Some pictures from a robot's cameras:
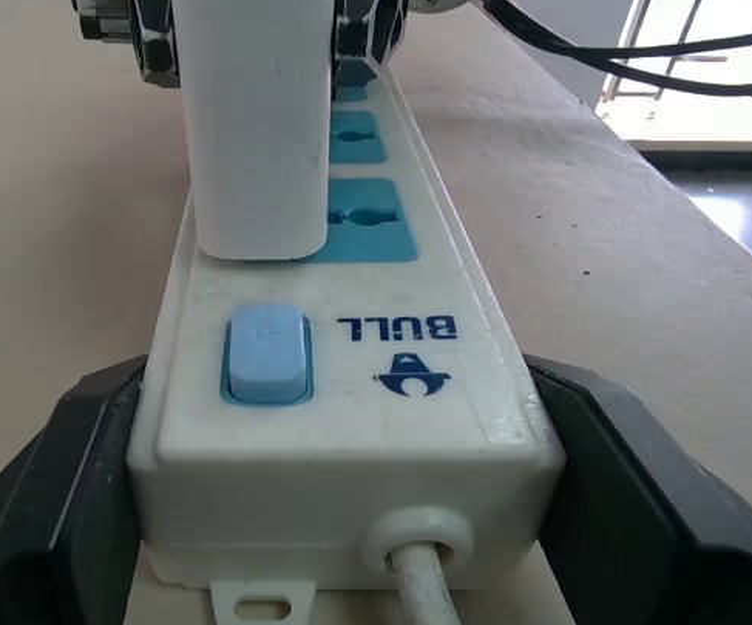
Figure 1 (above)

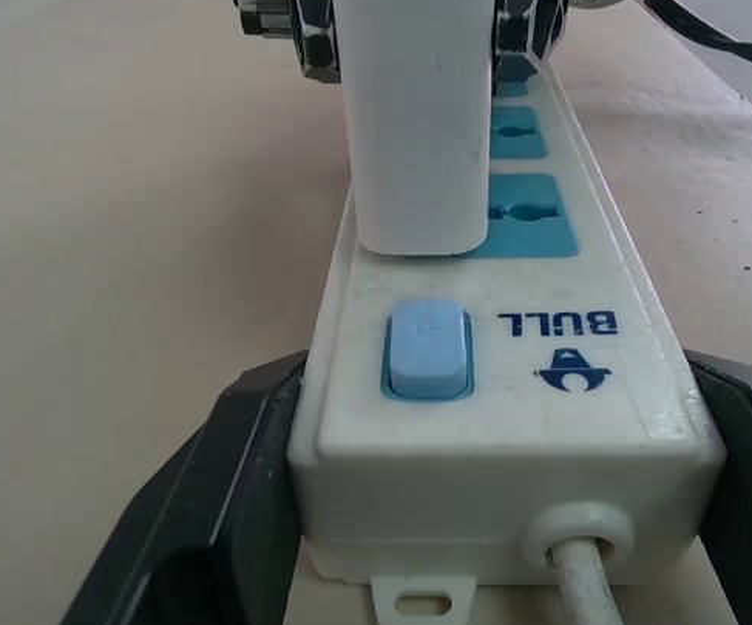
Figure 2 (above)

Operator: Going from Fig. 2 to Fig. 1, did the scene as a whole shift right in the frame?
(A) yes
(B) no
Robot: (B) no
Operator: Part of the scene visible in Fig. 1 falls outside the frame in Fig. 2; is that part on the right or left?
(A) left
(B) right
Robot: (B) right
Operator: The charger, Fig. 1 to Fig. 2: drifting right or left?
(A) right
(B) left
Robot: (A) right
